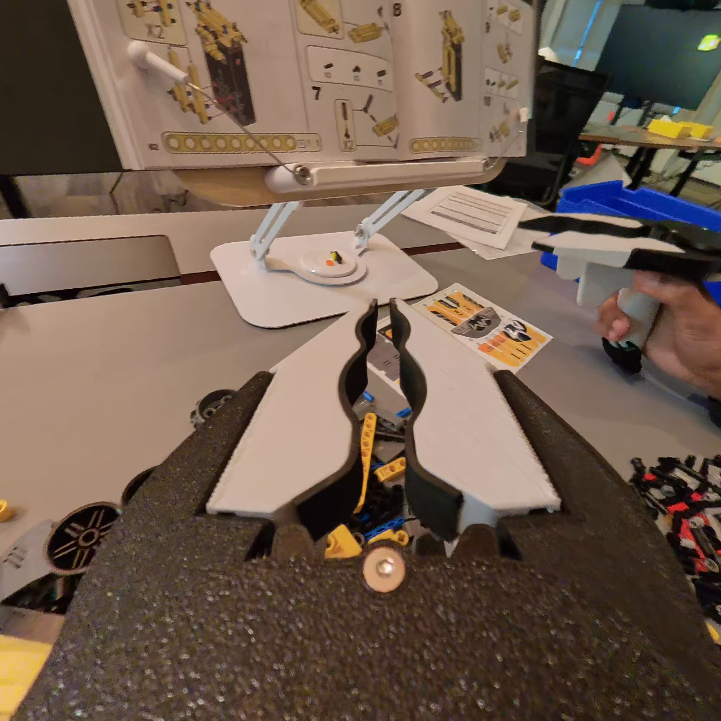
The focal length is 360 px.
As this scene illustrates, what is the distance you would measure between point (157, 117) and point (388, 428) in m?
0.218

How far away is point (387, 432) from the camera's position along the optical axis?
9.69 inches

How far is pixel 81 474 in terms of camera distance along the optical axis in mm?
218

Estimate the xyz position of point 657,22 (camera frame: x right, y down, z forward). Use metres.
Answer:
(3.749, -4.263, 4.015)

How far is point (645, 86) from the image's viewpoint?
4304mm

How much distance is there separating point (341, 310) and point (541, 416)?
0.288 m

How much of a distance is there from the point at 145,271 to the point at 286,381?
35.0 cm

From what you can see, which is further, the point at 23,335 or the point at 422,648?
the point at 23,335

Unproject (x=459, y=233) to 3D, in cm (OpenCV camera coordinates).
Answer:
(15.8, -20.1, 54.6)

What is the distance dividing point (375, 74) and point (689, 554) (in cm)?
36.5

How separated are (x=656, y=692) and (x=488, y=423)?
4.6 centimetres

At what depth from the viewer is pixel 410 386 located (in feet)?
0.349

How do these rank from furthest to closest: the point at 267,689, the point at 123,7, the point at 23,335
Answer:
the point at 23,335, the point at 123,7, the point at 267,689

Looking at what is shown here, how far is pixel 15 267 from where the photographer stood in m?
0.351

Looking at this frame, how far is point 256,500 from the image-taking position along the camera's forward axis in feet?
0.224

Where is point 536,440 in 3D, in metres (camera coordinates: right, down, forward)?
(0.038, 0.017, 0.075)

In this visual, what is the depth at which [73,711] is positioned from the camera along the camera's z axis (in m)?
0.045

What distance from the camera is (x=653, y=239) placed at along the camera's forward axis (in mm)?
273

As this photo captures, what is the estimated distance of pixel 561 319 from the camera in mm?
396

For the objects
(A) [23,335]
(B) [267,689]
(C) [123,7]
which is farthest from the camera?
(A) [23,335]

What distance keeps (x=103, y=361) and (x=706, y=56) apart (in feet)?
21.795
